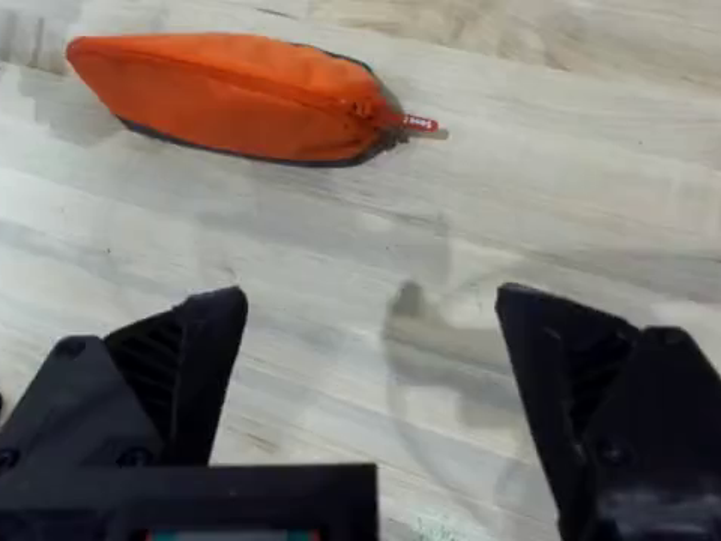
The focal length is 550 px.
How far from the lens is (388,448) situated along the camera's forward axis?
1.388 ft

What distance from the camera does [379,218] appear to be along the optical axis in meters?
0.42

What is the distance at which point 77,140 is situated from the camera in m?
0.48

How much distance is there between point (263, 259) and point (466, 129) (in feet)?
0.62

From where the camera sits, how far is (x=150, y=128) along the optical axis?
0.46 m

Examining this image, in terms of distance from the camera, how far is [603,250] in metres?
0.39

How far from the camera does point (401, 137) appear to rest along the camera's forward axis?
41.9 cm

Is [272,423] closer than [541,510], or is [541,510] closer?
[541,510]

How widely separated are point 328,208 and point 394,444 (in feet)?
0.62

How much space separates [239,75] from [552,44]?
0.736 ft

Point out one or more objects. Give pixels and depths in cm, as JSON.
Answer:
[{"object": "bag", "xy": [235, 92], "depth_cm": 35.4}]

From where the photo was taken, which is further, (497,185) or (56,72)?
(56,72)

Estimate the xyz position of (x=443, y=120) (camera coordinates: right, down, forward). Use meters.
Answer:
(0.063, -0.113, 0.412)

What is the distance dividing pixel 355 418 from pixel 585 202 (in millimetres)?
236

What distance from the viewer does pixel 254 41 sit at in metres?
0.38

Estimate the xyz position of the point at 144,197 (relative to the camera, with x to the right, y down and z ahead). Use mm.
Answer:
(-183, -62, 468)

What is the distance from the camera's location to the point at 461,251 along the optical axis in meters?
0.41

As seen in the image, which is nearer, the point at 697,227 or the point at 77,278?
the point at 697,227
